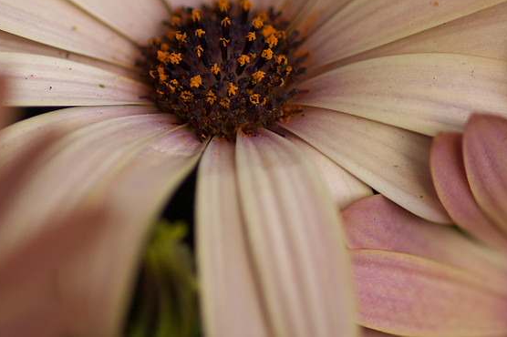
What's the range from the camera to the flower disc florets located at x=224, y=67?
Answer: That's 10 centimeters.
